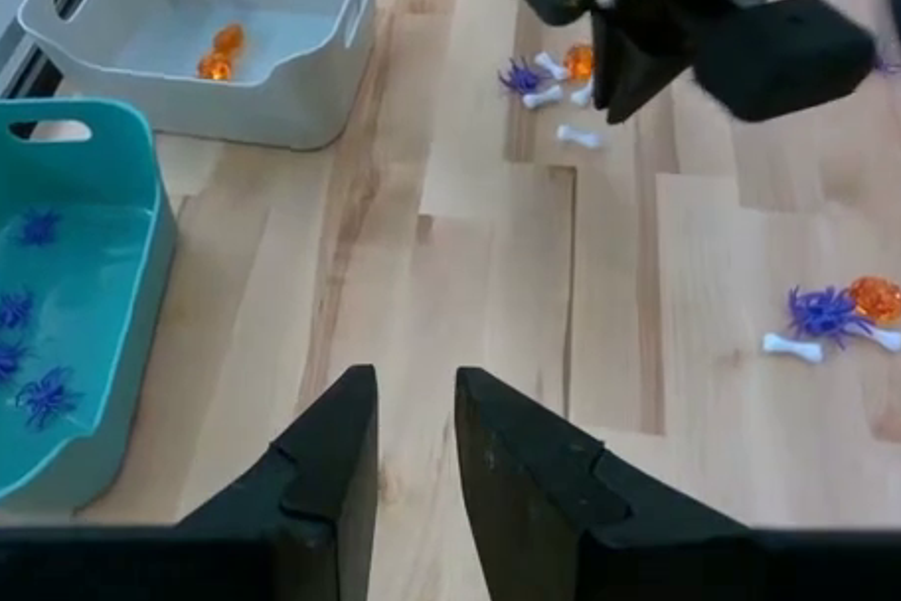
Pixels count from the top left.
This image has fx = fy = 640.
- Given the gripper's current pointing direction, how far ahead of the fingertips is the purple spider seen at x=820, y=309?
1) 0.57 m
2) 0.11 m
3) 0.19 m
4) 0.33 m
- 3
- Given the gripper's current pointing direction, how far ahead of the fingertips is the white bone seen at x=777, y=344?
1) 0.18 m
2) 0.12 m
3) 0.05 m
4) 0.07 m
- 1
- How far should you strafe to line up with the purple spider seen at x=820, y=309?
1) right: 0.21 m
2) left: 0.21 m
- 1
